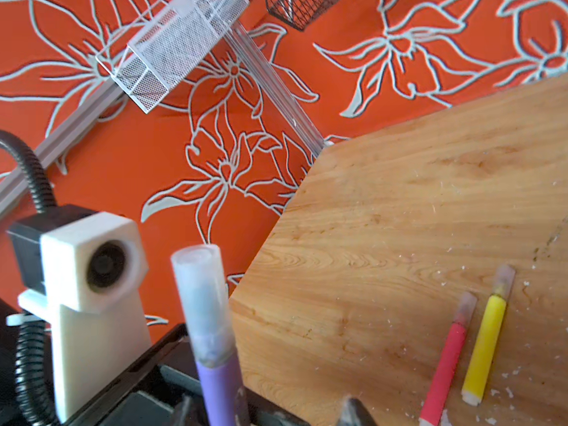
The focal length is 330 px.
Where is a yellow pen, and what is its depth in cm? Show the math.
Pixel: (484, 349)
Edge pixels: (469, 404), (507, 265)
Apparent size = √((507 - 469)² + (404 - 265)²) = 144 px
Physical size ≈ 13.6 cm
Distance = focal length · physical size / apparent size = 330 · 13.6 / 144 = 31.2 cm
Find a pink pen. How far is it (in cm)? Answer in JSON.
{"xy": [432, 410], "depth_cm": 30.0}
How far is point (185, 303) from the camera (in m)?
0.108
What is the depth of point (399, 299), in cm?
41.1
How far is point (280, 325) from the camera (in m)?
0.536
